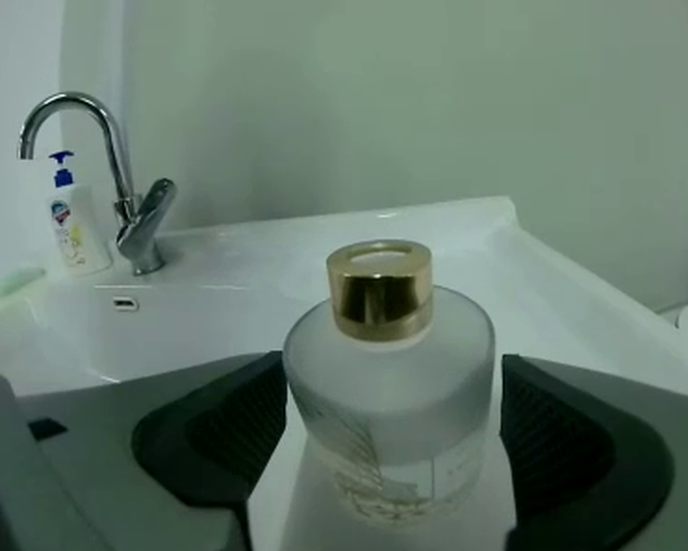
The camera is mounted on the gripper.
Question: In terms of depth, which comes first from the camera: the spot at pixel <180, 121> or the spot at pixel <251, 314>?
Answer: The spot at pixel <251, 314>.

Question: Measure the straight-line distance from the spot at pixel <251, 349> to the spot at pixel <251, 314>.
Answer: 1.5 inches.

Question: Work out how far the spot at pixel <280, 323> is from the camera's viewpoint.
Answer: 11.6 inches.

Question: How much more remote from the camera is the spot at pixel <382, 167> than the spot at pixel <251, 349>?
Answer: 5.8 inches.

